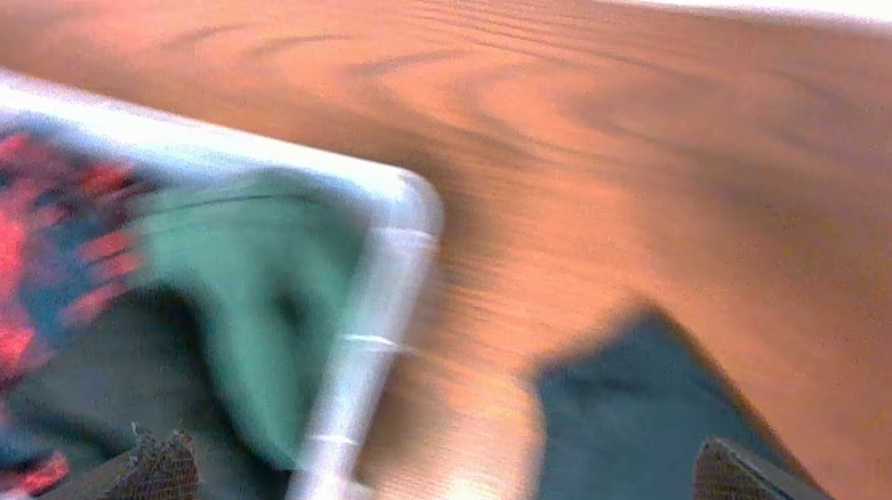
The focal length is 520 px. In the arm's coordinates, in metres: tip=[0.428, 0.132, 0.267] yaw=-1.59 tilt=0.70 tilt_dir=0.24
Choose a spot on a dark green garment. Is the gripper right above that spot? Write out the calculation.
Dark green garment: at (251, 248)
Spot straight below the gripper: (529, 431)
Gap right in the picture: about -0.133 m
Gap up in the picture: about 0.095 m
Picture right, in the arm's axes = (cos(yaw), sin(yaw)) = (cos(-1.59), sin(-1.59)) = (-0.019, -1.000)
Picture up, in the arm's axes = (-sin(yaw), cos(yaw)) = (1.000, -0.019)
Move = gap right * picture right + gap up * picture up = -0.133 * (-0.019, -1.000) + 0.095 * (1.000, -0.019) = (0.098, 0.131) m
New position = tip + move = (0.428, 0.132) + (0.098, 0.131) = (0.526, 0.263) m
Distance to move = sqrt(0.098^2 + 0.131^2) = 0.164 m
Lined up (within 0.02 m)? 0.164 >= 0.02, so no
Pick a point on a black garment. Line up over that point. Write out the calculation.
Black garment: at (635, 400)
Spot straight below the gripper: (529, 431)
Gap right in the picture: about 0.069 m
Gap up in the picture: about 0.020 m
Picture right, in the arm's axes = (cos(yaw), sin(yaw)) = (cos(-1.59), sin(-1.59)) = (-0.019, -1.000)
Picture up, in the arm's axes = (-sin(yaw), cos(yaw)) = (1.000, -0.019)
Move = gap right * picture right + gap up * picture up = 0.069 * (-0.019, -1.000) + 0.020 * (1.000, -0.019) = (0.019, -0.069) m
New position = tip + move = (0.428, 0.132) + (0.019, -0.069) = (0.447, 0.063) m
Distance to move = sqrt(0.019^2 + (-0.069)^2) = 0.072 m
Lined up before moving (within 0.02 m)? 0.072 >= 0.02, so no
